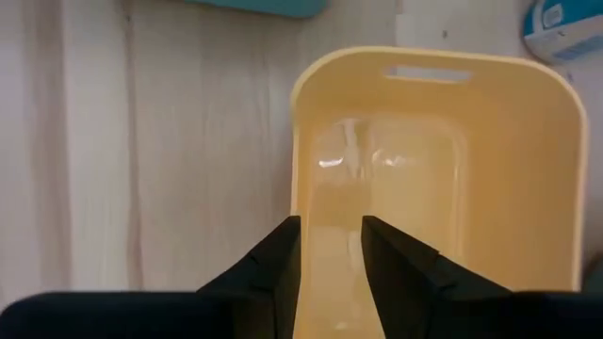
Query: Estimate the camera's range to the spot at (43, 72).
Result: 8.3 inches
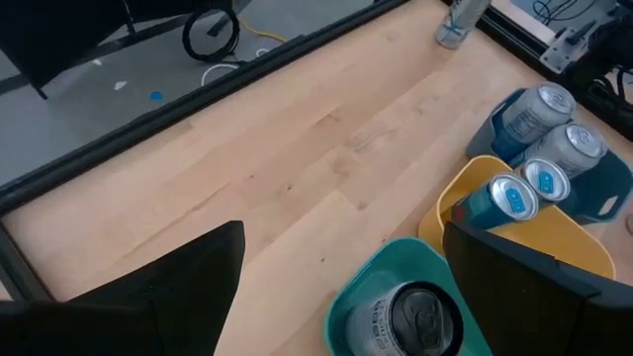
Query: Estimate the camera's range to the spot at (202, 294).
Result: 3.0 inches
